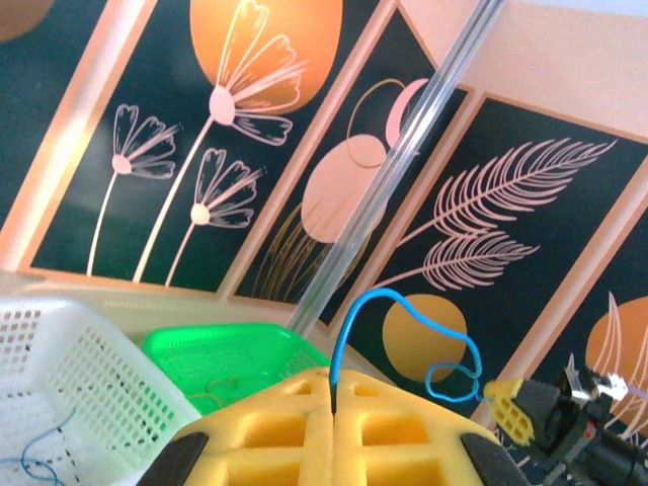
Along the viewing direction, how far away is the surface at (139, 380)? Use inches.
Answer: roughly 17.8 in
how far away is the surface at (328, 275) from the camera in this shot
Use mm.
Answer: roughly 934 mm
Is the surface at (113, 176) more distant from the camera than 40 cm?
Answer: yes
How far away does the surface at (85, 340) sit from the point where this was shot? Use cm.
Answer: roughly 48.0 cm
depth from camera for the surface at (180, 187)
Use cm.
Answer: roughly 58.8 cm
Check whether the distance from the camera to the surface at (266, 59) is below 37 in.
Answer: yes
